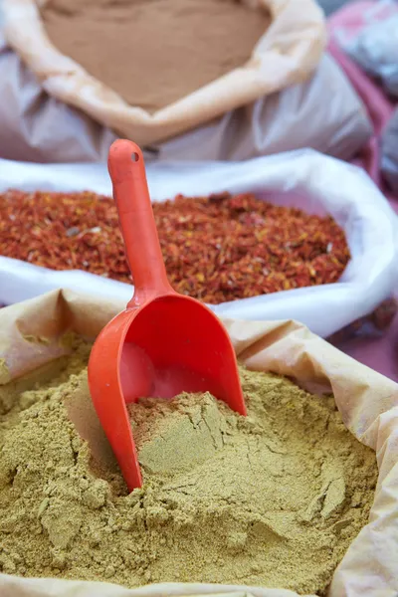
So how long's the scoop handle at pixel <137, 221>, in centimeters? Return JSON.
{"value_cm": 10.0}
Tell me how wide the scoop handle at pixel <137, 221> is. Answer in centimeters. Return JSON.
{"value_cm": 2.0}
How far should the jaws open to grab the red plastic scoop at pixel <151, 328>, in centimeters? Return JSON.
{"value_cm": 8.0}
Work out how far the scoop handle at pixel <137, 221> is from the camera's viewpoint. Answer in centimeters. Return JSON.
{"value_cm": 63.9}
